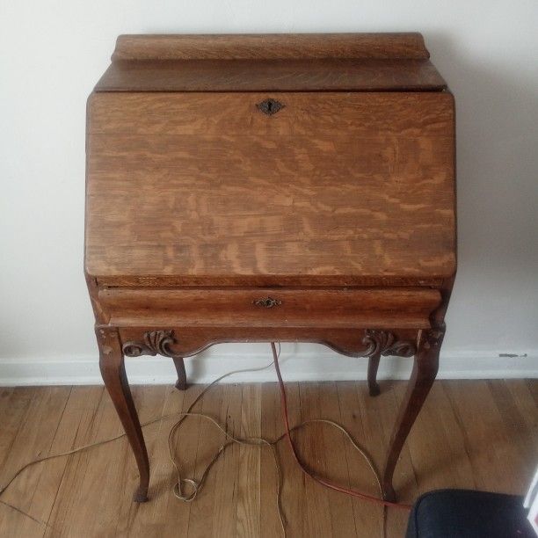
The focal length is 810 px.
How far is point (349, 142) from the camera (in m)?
1.67
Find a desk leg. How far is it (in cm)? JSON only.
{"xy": [124, 403], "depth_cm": 188.1}
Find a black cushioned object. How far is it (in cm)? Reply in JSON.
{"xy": [468, 515], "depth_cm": 152.1}
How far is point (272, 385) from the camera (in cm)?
254.6
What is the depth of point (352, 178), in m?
1.66
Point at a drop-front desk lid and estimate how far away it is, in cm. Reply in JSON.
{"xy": [270, 163], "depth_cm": 166.1}
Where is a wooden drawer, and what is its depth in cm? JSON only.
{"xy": [270, 307], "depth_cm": 168.1}
